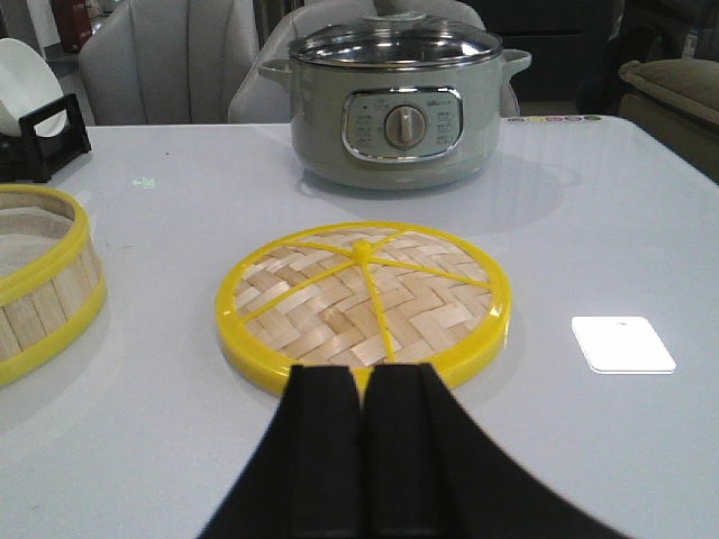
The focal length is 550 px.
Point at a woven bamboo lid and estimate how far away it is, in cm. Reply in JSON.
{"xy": [361, 297], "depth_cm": 38.2}
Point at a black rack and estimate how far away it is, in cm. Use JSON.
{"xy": [30, 156], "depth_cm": 65.3}
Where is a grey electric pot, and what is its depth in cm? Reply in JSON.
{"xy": [396, 92], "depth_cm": 53.5}
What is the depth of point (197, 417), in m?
0.338
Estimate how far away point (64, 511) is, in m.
0.284
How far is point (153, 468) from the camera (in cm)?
30.5
